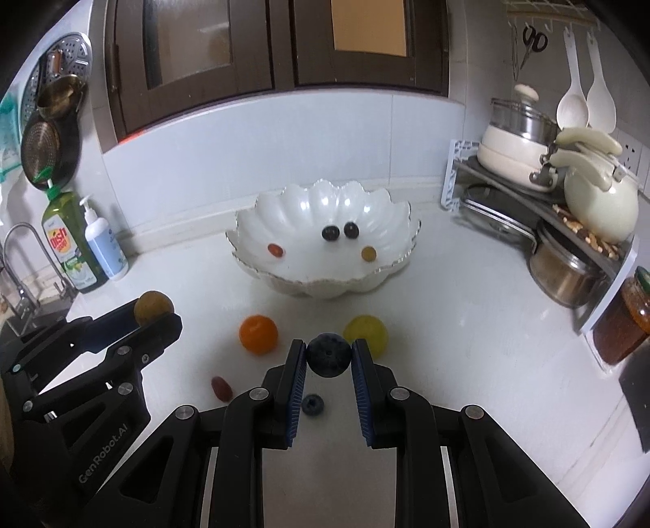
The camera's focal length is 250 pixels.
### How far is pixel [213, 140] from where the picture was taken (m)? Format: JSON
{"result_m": 0.371}

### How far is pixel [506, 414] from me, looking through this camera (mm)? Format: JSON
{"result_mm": 192}

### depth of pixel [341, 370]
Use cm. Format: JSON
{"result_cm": 11.8}

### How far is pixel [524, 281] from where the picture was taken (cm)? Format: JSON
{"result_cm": 33.9}

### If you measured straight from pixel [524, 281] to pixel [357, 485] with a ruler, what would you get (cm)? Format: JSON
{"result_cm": 40.2}

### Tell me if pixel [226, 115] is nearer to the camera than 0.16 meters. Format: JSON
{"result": false}

